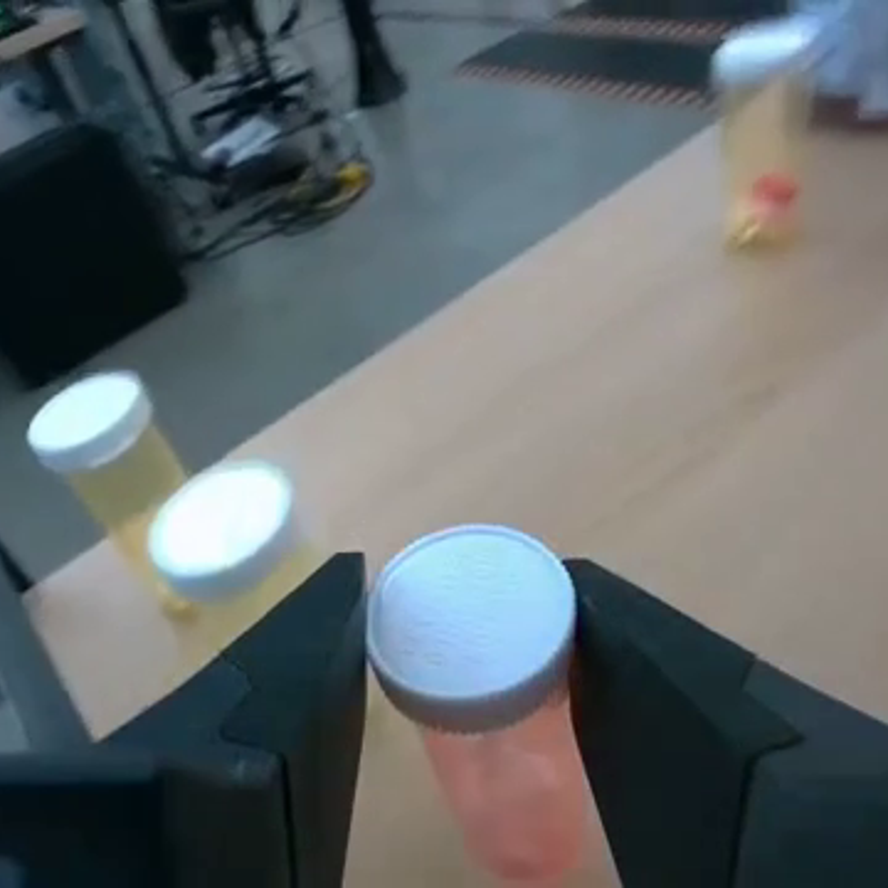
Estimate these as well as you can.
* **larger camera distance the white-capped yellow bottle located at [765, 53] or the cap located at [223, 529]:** white-capped yellow bottle
